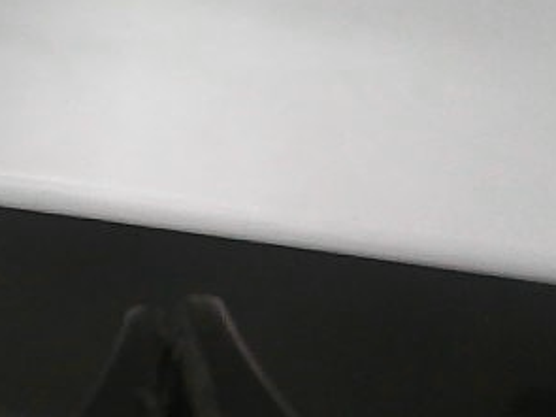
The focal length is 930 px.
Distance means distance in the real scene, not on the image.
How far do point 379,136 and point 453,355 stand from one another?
0.748 m

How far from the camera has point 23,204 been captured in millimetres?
361

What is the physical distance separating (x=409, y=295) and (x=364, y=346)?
80 mm

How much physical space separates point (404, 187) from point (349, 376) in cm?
72.3

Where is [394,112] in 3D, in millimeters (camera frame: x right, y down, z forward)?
(47, -39, 384)

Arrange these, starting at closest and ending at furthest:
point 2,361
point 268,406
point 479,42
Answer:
point 268,406 < point 479,42 < point 2,361

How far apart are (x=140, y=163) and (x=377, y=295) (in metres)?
0.761

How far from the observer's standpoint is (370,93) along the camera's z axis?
1.262 ft

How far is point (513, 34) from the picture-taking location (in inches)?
15.76

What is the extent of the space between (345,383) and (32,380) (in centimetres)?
34.7

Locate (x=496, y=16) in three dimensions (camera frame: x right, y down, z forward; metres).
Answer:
(0.092, -0.082, 0.402)

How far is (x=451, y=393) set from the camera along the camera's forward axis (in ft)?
3.534

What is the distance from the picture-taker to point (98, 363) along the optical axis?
41.16 inches

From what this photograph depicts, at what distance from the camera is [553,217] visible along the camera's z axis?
1.248 feet

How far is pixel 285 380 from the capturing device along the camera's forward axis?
1.064 meters

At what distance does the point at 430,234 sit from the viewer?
0.372 metres

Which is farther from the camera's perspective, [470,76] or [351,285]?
[351,285]

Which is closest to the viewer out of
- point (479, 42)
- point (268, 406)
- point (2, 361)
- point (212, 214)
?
point (268, 406)

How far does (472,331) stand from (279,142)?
772 mm

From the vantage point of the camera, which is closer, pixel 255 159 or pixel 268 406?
pixel 268 406

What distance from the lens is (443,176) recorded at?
37.9 centimetres

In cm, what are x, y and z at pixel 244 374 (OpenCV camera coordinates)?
(-0.3, 1.6, 9.4)

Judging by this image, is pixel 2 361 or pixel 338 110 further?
pixel 2 361
